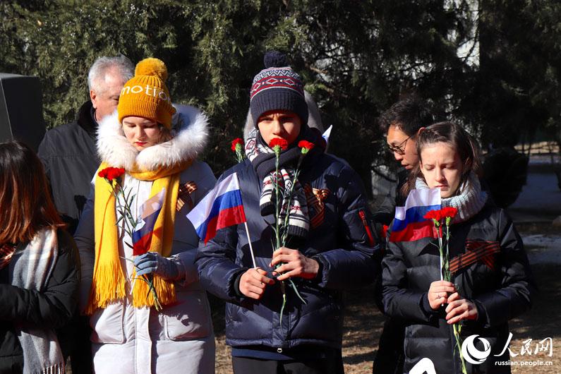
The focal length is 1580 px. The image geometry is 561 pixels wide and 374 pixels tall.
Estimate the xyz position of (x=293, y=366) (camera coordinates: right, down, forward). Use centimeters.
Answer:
(5, 72, 633)

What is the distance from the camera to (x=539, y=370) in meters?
13.2

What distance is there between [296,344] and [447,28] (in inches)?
379

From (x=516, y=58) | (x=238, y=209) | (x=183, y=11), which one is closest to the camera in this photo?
(x=238, y=209)

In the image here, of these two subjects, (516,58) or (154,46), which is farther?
(516,58)

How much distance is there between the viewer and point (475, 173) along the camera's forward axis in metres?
7.04

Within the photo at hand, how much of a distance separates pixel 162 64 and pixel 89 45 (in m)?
5.73

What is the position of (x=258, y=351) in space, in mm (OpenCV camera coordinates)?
(-88, 663, 6359)

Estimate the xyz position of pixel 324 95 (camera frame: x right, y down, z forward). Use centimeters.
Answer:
(42, -88, 1521)

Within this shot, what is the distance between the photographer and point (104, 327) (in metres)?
7.01

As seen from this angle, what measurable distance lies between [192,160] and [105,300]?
89 cm

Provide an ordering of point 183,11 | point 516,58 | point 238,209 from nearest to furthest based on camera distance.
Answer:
point 238,209 → point 183,11 → point 516,58

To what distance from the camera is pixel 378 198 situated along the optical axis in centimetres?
1819

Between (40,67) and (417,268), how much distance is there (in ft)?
25.3

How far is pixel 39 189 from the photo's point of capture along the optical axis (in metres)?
6.96

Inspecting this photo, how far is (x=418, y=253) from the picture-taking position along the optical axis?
6.83m

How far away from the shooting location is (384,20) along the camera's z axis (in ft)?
46.9

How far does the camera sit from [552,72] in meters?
15.7

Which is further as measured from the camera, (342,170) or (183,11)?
(183,11)

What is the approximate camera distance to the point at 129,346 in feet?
23.0

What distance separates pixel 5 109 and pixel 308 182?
3.85 meters

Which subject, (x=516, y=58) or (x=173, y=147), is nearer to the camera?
(x=173, y=147)

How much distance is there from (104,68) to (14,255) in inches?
82.6
